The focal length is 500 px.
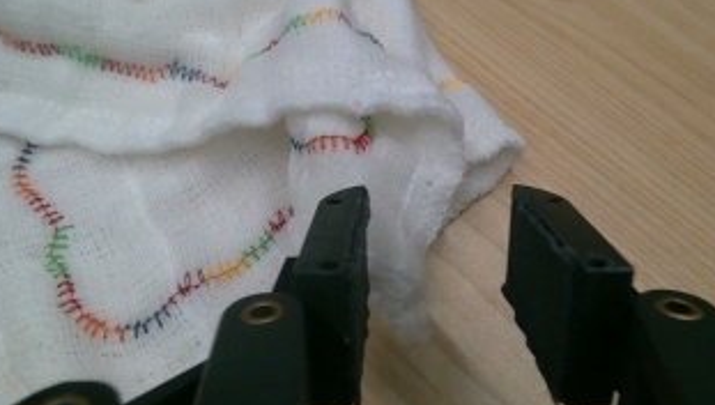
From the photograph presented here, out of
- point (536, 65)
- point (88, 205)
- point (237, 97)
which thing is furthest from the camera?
point (536, 65)

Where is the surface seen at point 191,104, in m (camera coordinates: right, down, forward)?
(-0.046, -0.027, 0.142)

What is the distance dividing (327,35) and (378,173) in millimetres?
39

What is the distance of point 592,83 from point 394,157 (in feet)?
0.349

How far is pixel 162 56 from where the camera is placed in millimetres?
149

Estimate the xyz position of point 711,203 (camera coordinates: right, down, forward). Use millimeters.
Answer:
(113, 0, 150)

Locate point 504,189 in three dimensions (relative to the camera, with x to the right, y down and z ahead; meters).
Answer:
(0.045, -0.004, 0.150)

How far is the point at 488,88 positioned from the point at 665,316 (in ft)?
0.396

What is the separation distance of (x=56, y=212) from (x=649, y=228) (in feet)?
0.557

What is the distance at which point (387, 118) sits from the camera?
0.351 ft

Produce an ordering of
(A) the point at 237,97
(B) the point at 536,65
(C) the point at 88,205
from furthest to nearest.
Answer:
(B) the point at 536,65 → (C) the point at 88,205 → (A) the point at 237,97

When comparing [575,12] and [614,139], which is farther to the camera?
[575,12]

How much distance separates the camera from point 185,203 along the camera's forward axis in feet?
0.470

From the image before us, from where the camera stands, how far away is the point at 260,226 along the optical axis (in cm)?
14.0

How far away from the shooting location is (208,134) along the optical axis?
12.4cm

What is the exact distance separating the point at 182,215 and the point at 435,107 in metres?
0.079

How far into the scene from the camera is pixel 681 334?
5.9cm

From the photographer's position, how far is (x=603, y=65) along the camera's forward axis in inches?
6.99

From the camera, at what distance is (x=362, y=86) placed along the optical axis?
106 mm

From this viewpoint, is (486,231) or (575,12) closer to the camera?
(486,231)

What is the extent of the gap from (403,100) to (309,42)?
3.3cm

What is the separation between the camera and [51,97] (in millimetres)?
153
